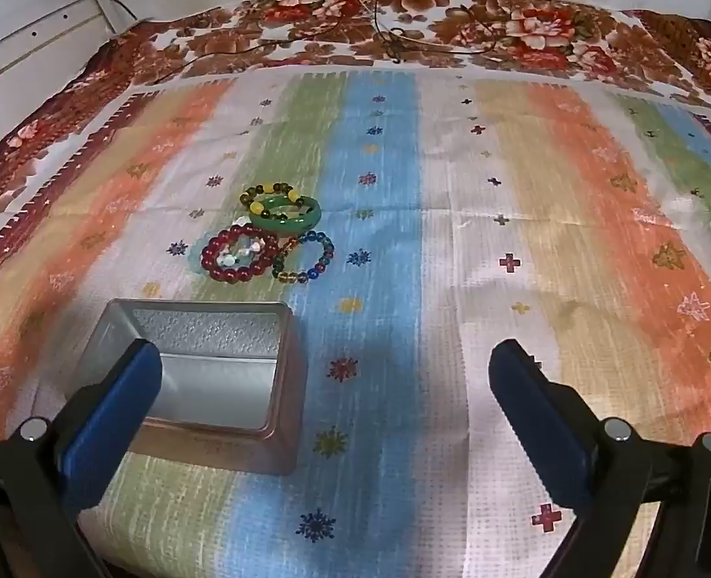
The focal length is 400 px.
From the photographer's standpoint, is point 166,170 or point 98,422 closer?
point 98,422

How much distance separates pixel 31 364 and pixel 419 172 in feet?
1.52

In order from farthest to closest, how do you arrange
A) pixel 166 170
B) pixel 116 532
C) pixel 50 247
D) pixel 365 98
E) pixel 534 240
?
pixel 365 98, pixel 166 170, pixel 50 247, pixel 534 240, pixel 116 532

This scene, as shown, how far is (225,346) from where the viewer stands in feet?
0.95

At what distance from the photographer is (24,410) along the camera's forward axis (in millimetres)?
251

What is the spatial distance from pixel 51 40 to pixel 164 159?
85.0 cm

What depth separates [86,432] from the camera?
67 millimetres

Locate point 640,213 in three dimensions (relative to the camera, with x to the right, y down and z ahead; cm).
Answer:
(33.7, -7.5, 37.8)

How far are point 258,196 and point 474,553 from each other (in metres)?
0.41

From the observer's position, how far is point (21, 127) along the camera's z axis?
0.66 meters

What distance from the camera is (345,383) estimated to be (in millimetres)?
285

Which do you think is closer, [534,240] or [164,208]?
[534,240]

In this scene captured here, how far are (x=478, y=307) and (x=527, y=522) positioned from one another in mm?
177

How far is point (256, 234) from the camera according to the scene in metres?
0.39

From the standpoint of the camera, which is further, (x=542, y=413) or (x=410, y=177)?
(x=410, y=177)

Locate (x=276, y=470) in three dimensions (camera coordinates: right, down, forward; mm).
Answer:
(-47, 116, 233)

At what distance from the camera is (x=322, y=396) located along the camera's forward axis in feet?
0.92

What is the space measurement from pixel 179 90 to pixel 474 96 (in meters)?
0.57

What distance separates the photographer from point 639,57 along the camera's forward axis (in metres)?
0.68

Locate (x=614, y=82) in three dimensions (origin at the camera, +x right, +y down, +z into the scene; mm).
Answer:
(561, -406, 633)

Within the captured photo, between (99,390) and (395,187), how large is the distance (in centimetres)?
39.0

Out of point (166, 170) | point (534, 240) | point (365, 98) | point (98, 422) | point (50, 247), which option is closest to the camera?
point (98, 422)

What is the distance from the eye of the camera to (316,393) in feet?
0.93
